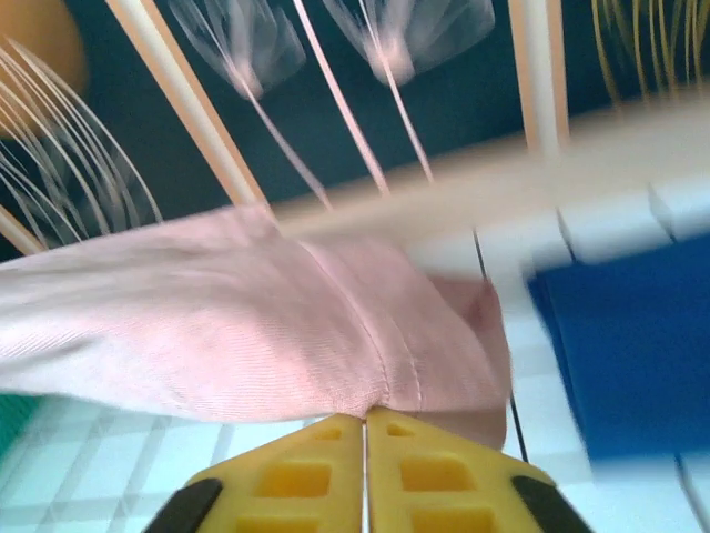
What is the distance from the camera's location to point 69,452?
1.754 feet

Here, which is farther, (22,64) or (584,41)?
(22,64)

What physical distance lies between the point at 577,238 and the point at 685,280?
0.130 metres

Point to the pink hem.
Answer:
[222, 322]

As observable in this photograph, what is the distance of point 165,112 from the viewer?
0.478 meters

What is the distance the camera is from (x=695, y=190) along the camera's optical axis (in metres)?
0.483

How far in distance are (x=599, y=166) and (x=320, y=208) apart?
323 mm

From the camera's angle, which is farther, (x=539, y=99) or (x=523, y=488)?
(x=539, y=99)

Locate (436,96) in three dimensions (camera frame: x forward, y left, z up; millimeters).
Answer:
(445, -84, 179)

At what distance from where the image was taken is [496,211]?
1.739ft

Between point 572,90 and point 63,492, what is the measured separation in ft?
2.283

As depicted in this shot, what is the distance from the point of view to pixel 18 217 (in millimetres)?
590

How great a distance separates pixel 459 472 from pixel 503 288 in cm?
43.6

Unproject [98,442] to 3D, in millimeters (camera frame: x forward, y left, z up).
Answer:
(530, 313, -209)

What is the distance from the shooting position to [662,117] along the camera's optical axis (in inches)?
17.42

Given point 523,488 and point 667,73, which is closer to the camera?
point 523,488

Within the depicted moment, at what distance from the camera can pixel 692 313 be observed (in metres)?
0.355

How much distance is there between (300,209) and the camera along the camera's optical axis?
548 mm
